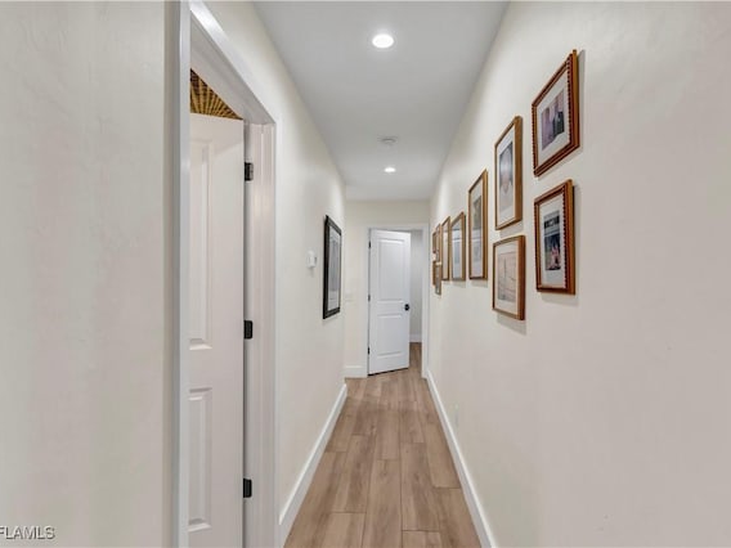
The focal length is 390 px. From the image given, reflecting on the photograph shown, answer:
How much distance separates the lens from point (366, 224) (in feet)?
18.4

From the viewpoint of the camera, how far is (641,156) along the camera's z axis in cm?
73

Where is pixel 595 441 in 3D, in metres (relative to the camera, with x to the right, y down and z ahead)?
(0.53, 0.39, 0.89)

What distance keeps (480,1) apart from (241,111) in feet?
3.54

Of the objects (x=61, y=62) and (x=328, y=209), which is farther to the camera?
(x=328, y=209)

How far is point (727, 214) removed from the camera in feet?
1.74

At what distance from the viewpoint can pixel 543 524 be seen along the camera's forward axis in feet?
3.81

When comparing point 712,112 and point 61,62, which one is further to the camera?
point 61,62

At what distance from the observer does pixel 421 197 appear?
5482 millimetres

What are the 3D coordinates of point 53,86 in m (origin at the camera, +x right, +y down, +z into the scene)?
(-0.52, -0.31, 0.67)

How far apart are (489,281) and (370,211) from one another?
3926mm

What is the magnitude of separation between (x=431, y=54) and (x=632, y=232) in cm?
158

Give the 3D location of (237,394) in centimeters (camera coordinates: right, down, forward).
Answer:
(-57, 54, 178)

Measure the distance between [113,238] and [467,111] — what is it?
7.52 feet

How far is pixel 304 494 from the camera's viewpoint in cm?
241

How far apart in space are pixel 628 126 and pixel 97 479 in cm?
124

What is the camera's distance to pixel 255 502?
1.82 meters

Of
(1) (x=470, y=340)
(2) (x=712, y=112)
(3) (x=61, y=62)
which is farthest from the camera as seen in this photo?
(1) (x=470, y=340)

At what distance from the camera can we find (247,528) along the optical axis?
5.98 ft

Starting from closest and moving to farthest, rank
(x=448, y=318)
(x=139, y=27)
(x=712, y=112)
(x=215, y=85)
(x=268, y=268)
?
(x=712, y=112) → (x=139, y=27) → (x=215, y=85) → (x=268, y=268) → (x=448, y=318)

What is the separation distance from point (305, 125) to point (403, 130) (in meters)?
0.81

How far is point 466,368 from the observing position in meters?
2.49
